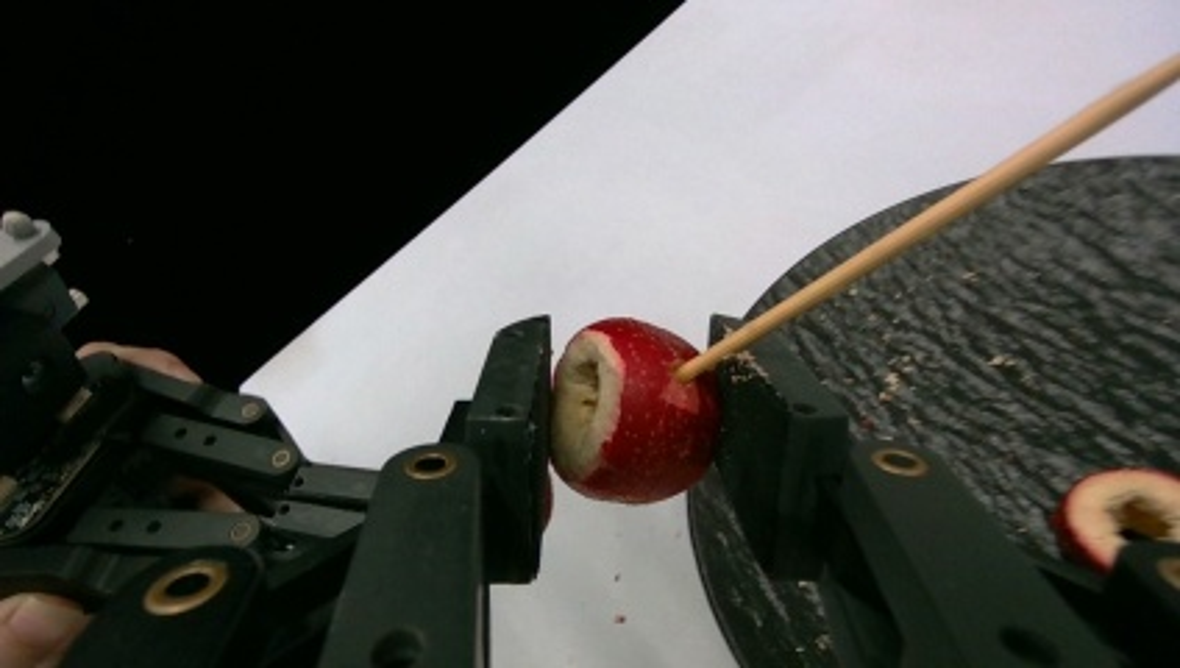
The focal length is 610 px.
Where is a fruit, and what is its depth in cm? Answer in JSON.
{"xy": [635, 421], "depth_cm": 9.1}
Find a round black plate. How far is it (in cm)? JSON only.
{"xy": [994, 352], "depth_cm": 18.8}
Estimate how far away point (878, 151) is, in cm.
28.8
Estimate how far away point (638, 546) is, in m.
0.22
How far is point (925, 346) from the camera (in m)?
0.20
